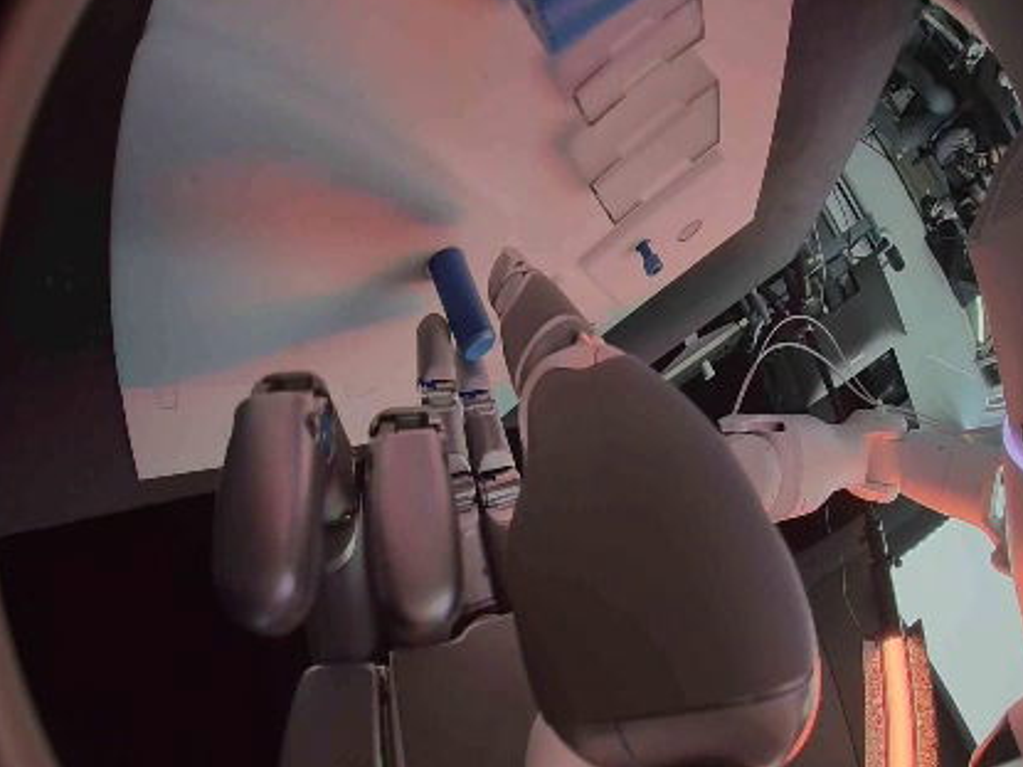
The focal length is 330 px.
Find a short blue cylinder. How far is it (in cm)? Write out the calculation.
Position in the image: (467, 314)
Endpoints: (442, 250), (482, 356)
Apparent span = √((482 − 442)² + (356 − 250)²) = 113 px
True span ≈ 4.4 cm
Distance from the camera = focal length × true span ÷ apparent span = 330 × 4.4 ÷ 113 = 12.8 cm
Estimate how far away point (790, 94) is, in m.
0.136
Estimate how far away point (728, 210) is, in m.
0.233
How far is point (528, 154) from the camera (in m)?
0.118
